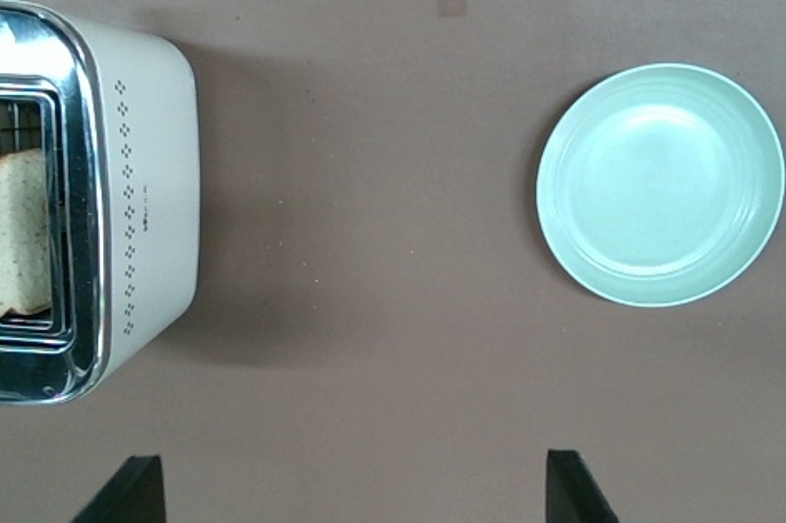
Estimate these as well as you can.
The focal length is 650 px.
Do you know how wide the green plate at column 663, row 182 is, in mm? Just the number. 201
